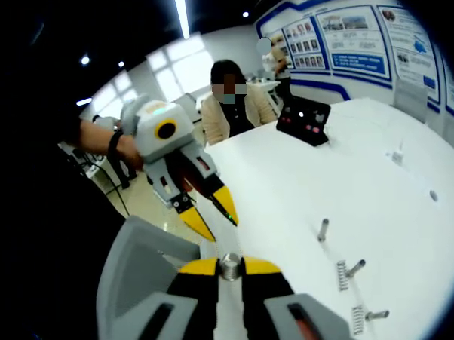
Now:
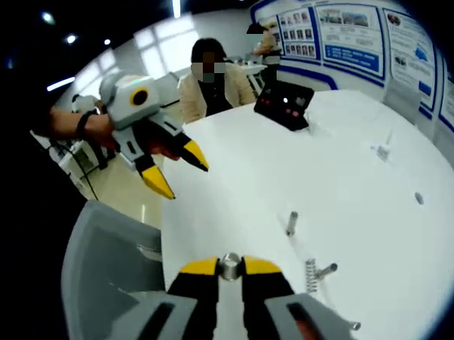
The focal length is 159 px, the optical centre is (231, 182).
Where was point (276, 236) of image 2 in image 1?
[308, 243]
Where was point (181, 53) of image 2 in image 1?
[194, 73]
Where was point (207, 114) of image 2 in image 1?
[230, 134]
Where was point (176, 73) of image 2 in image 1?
[192, 94]
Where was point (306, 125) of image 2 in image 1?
[326, 140]
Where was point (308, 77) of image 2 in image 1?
[320, 88]
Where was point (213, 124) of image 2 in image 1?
[238, 145]
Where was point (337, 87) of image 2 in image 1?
[349, 96]
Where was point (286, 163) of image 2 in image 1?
[312, 178]
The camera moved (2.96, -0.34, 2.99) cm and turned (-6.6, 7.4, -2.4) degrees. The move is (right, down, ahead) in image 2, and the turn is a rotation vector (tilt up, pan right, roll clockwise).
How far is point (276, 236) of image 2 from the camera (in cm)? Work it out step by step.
In image 1: (308, 243)
Lens distortion: too large to triangulate
Depth ≈ 24.2 cm
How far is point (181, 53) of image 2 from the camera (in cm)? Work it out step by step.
In image 1: (194, 73)
Lens distortion: too large to triangulate
Depth ≈ 287.7 cm
